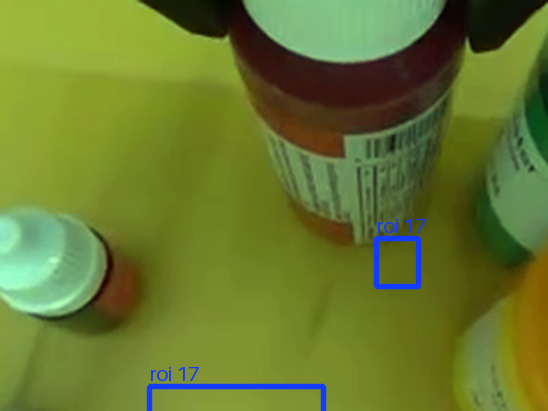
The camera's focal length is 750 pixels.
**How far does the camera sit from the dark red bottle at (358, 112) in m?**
0.098 metres.

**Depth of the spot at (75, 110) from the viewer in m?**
0.185 metres.

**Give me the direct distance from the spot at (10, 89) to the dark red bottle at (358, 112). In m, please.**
0.117 metres.

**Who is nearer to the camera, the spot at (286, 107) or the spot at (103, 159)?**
The spot at (286, 107).

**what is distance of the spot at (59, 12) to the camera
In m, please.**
0.193 metres.

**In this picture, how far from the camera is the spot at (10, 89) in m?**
0.189 metres.

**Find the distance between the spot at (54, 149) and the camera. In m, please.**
0.183 metres.

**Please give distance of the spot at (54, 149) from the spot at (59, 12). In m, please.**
0.036 metres.

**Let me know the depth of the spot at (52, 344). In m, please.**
0.170 metres.

